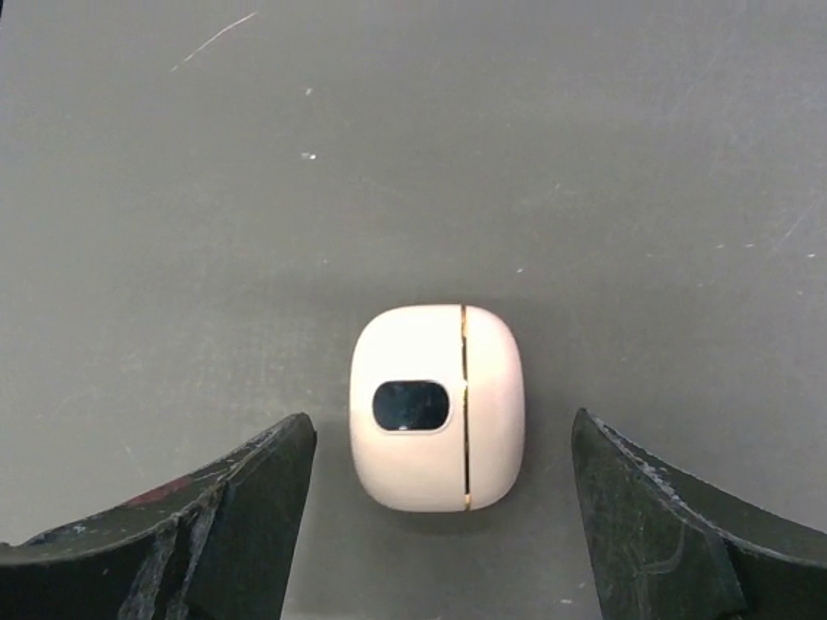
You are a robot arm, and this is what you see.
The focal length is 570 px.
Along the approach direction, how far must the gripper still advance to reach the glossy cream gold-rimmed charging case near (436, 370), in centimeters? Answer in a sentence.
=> The axial distance from the jaws to the glossy cream gold-rimmed charging case near (436, 370) is 0.6 centimeters.
